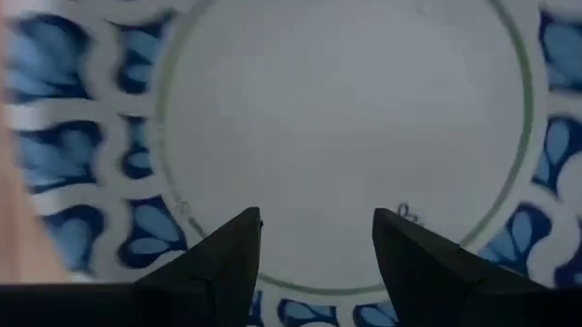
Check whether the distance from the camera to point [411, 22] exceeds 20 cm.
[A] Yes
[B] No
B
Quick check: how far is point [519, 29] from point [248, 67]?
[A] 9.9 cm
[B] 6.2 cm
A
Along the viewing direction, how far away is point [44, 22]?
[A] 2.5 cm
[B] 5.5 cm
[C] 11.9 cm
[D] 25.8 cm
C
